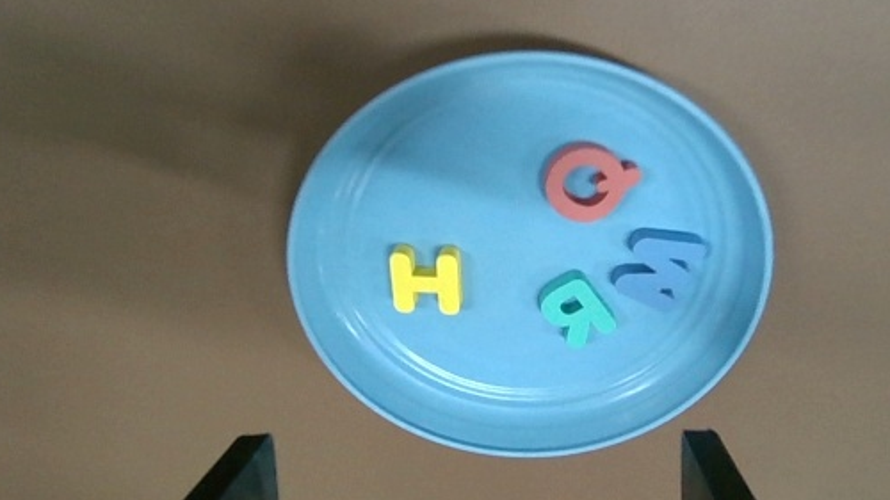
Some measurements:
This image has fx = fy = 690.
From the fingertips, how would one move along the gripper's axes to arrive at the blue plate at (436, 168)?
24mm left; 55mm up; 124mm forward
